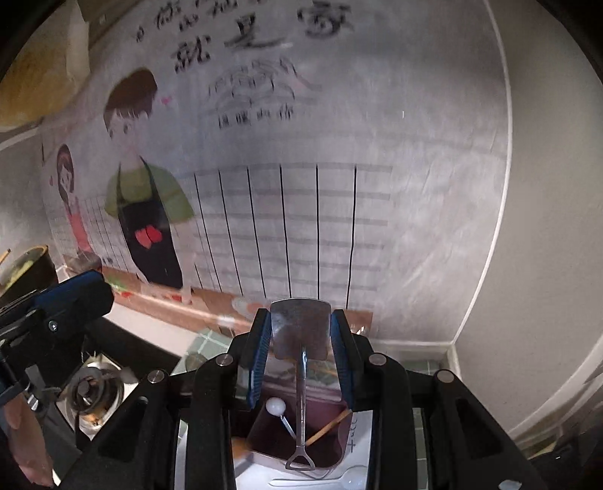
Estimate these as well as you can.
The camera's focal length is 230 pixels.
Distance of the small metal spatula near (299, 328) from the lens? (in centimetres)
12.5 cm
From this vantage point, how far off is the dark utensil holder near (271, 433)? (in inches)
7.8 in
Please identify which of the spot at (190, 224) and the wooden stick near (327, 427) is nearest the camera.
the wooden stick near (327, 427)
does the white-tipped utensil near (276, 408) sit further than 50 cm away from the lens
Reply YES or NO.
NO
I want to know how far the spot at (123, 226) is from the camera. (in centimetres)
36.9 cm
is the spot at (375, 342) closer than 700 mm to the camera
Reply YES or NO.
YES
